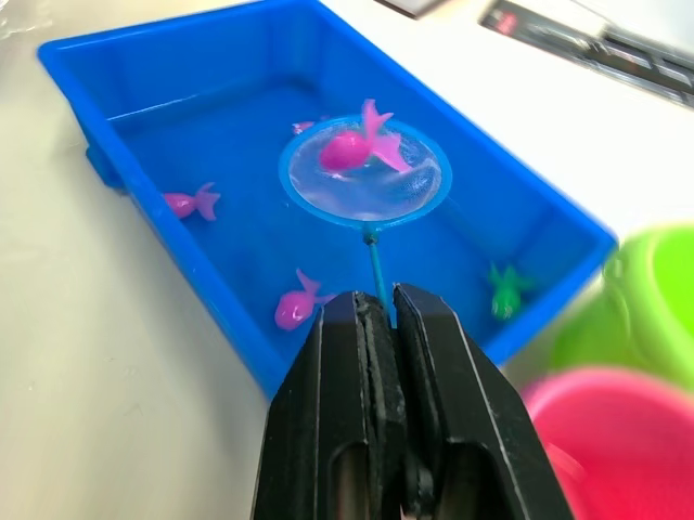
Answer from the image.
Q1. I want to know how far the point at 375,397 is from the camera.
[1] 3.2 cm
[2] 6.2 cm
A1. 2

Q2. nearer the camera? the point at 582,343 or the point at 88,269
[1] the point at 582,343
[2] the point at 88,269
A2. 1

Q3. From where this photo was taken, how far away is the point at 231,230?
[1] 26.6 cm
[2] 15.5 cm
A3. 1

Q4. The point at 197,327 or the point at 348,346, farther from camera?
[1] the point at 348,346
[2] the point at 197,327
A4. 2

